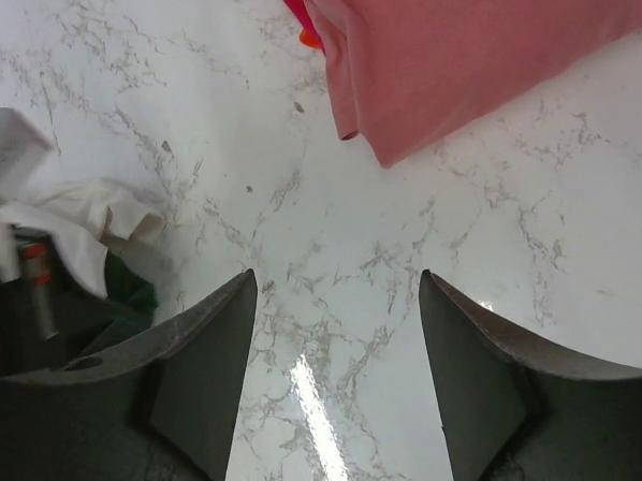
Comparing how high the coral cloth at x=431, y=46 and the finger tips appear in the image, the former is higher.
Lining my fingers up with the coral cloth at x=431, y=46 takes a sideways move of 5.3cm to the right.
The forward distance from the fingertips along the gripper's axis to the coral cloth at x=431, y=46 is 14.5cm.
